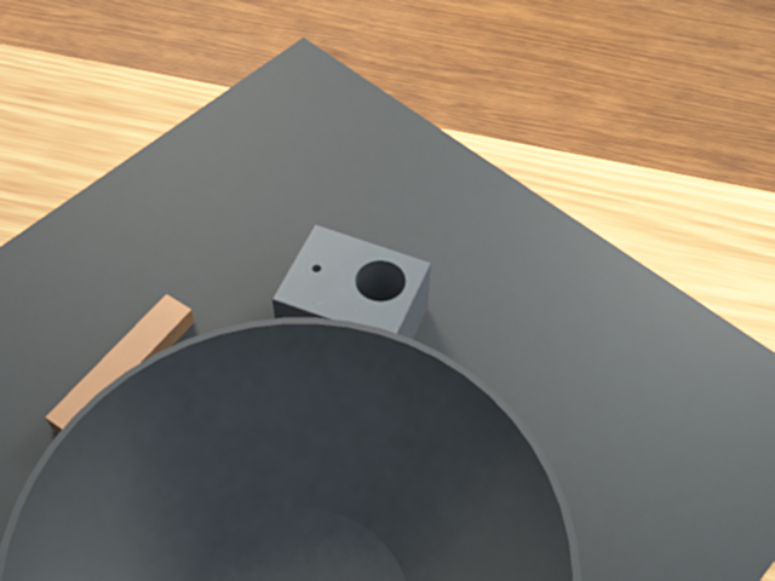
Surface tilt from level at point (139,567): 39°
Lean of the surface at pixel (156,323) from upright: 90°
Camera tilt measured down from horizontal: 55°
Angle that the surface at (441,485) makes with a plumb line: 48°
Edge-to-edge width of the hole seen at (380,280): 2.6 centimetres
